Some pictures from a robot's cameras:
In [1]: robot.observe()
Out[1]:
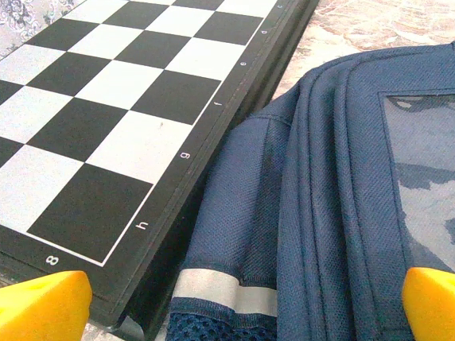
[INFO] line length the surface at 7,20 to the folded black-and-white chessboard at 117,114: 9.3 inches
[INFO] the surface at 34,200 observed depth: 5.6 inches
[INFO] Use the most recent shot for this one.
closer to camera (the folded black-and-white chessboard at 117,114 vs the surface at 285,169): The surface at 285,169
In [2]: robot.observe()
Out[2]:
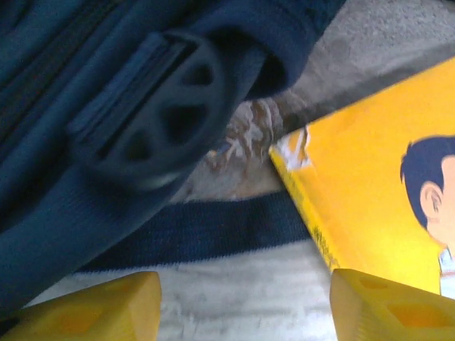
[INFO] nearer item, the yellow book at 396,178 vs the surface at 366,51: The yellow book at 396,178
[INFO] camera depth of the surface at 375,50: 6.3 inches
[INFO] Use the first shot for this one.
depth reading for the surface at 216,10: 9.5 inches
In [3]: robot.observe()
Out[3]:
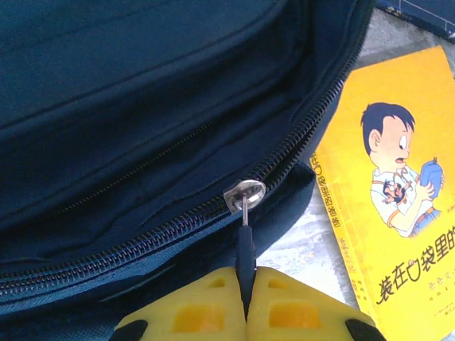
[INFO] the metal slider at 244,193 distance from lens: 4.3 inches
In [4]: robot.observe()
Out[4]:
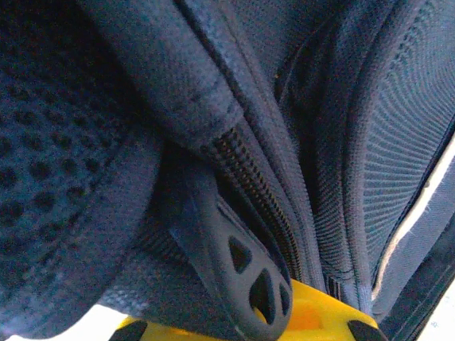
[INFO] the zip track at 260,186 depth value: 2.7 inches
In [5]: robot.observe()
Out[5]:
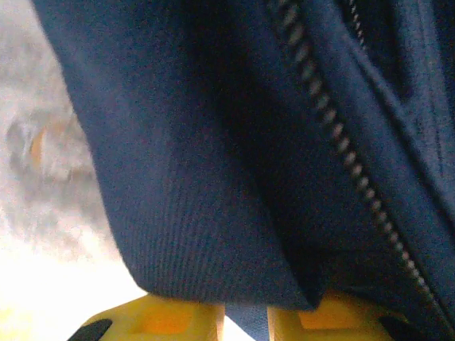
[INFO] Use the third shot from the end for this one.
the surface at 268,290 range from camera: 3.0 inches
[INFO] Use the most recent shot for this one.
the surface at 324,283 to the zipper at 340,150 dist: 1.2 inches
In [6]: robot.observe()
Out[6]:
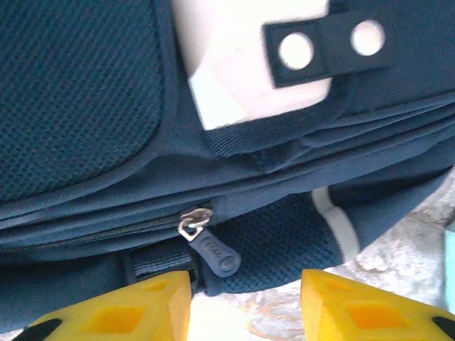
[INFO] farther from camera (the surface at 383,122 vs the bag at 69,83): The surface at 383,122
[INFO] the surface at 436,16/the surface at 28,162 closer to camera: The surface at 28,162
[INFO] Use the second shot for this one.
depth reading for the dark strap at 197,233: 5.1 inches
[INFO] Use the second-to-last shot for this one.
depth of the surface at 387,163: 2.1 inches
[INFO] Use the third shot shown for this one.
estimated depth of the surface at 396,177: 8.8 inches
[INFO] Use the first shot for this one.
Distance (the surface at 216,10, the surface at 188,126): 5.1 inches
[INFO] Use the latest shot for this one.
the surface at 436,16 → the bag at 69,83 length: 6.4 inches
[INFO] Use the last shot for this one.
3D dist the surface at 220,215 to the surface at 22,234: 3.0 inches
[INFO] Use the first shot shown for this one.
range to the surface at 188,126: 6.5 inches
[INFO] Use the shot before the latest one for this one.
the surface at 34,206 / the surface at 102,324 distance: 2.2 inches
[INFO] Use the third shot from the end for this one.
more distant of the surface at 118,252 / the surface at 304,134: The surface at 304,134
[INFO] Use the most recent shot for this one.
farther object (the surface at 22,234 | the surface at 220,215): The surface at 220,215
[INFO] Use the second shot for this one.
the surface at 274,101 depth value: 5.9 inches
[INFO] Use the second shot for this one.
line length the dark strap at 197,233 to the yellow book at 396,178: 3.4 inches
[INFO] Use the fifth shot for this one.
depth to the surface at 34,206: 4.0 inches
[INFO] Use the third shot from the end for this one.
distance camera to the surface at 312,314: 2.6 inches
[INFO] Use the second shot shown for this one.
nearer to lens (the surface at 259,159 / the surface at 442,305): The surface at 442,305
